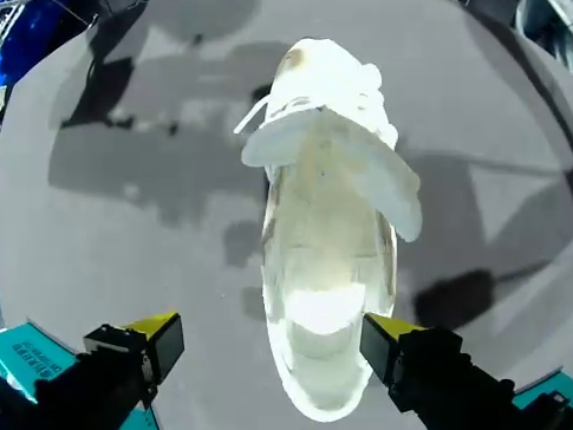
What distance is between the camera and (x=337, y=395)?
0.116 meters

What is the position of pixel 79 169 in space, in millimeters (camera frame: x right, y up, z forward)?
(-284, 67, 254)

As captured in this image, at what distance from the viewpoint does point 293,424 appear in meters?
0.224

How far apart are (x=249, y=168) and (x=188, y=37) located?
8.01 inches

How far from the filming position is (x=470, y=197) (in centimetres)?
21.0

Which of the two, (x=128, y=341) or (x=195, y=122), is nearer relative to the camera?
(x=128, y=341)

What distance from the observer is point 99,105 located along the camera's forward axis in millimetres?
252

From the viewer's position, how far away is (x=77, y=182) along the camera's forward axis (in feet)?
0.833

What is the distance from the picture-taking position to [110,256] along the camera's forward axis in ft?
0.808

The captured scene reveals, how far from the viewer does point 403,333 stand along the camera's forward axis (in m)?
0.075

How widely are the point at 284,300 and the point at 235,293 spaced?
10.3 cm

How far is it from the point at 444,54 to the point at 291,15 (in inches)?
7.46

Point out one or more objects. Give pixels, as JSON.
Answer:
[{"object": "table", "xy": [505, 181]}, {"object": "shoe", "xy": [329, 215]}]

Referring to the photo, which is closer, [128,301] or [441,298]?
[441,298]

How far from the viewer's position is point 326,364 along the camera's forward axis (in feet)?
0.439

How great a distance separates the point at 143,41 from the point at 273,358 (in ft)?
1.439

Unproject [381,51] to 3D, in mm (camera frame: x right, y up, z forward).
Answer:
(104, 182, 218)

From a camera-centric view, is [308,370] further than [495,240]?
No
